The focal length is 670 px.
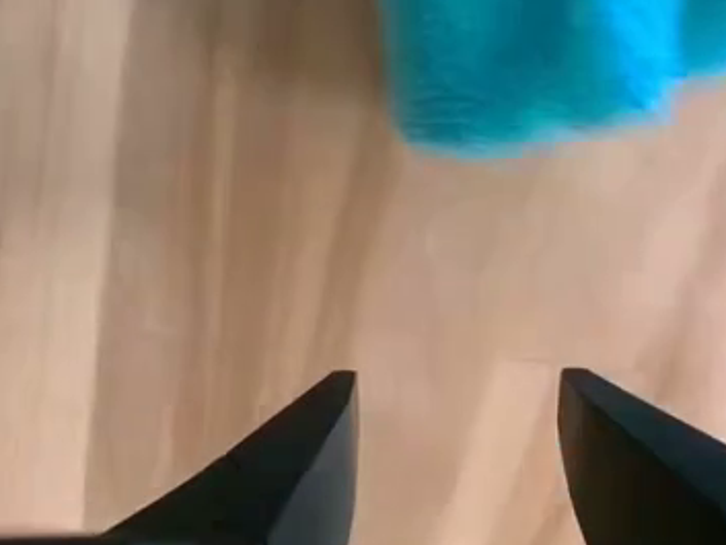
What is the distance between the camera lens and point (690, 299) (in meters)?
0.160

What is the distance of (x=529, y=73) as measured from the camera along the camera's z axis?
4.51 inches

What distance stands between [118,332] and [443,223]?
7.1 cm

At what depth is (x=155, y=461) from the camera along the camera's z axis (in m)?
0.150

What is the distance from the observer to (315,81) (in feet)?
0.427

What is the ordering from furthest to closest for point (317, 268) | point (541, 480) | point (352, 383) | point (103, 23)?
point (541, 480), point (317, 268), point (103, 23), point (352, 383)

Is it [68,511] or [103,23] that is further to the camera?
[68,511]

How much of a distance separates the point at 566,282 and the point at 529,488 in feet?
0.185

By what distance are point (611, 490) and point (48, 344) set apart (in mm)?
111

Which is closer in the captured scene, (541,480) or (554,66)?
(554,66)

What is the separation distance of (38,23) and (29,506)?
3.95 inches

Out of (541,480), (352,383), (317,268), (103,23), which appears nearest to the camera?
(352,383)

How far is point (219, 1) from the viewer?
0.404 ft

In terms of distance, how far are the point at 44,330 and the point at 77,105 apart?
1.78 inches

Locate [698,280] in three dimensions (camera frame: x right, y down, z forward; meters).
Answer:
(0.082, 0.002, 0.159)

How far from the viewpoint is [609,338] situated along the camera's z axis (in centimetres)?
16.0

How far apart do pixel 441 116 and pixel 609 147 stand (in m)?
0.046

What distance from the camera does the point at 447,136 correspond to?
12.2cm

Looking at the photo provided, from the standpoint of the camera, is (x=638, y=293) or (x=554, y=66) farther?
(x=638, y=293)

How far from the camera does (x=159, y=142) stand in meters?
0.129

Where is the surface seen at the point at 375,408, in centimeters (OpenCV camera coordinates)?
(0.3, 3.2, 15.5)

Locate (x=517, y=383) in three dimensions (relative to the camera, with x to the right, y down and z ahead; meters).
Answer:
(0.037, 0.027, 0.159)

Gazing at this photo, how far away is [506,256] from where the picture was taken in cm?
14.8
